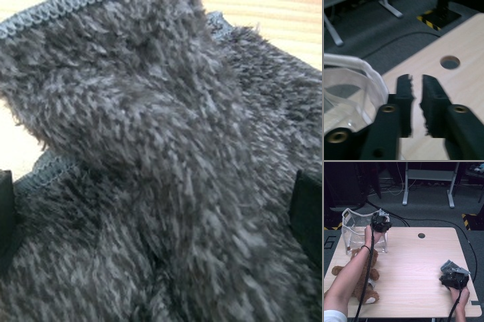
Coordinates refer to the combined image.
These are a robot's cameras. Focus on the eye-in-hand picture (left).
distance camera the spot at pixel column 234, row 148 7.5 cm
distance from camera to the grey fuzzy cloth at column 162, row 134? 6.3 cm
Camera distance of the spot at pixel column 89, row 39? 7.1 cm
How far would I have to move to get from the spot at pixel column 184, row 263 to the grey fuzzy cloth at column 162, row 134 in a straight line? 2.8 cm
distance from the spot at pixel column 273, row 76 to the spot at pixel column 28, row 143? 10.0 cm
the depth at the spot at pixel column 184, row 263? 6.3 cm
